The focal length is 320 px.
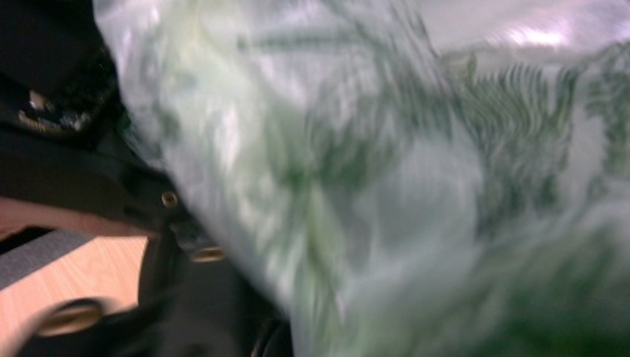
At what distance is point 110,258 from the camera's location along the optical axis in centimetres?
49.4

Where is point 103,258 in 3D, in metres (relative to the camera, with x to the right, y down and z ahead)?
(-0.325, 0.122, 0.494)

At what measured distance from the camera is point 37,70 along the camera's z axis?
8.7cm

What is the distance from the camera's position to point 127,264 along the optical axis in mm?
486

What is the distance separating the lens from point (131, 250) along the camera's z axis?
0.50m

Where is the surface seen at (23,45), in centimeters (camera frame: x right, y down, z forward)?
(-7.4, -3.4, 8.2)

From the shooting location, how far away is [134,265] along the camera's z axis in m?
0.48

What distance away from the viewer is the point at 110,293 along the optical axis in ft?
1.47

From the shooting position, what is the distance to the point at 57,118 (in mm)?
93

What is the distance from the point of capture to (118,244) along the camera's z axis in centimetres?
51.3

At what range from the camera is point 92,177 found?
0.313 feet

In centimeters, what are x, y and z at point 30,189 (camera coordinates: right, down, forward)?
(-8.0, 0.3, 9.0)
